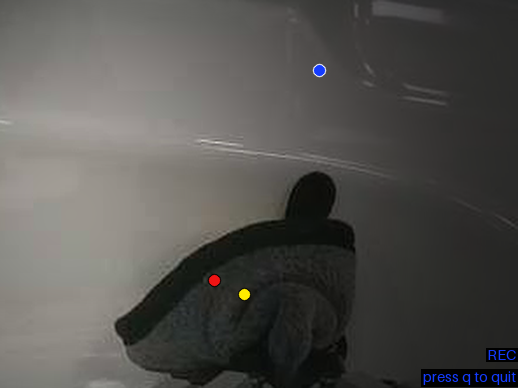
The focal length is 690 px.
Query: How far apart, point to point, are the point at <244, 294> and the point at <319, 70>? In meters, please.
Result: 0.116 m
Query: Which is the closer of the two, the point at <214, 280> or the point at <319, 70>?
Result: the point at <214, 280>
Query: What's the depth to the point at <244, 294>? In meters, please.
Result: 0.196 m
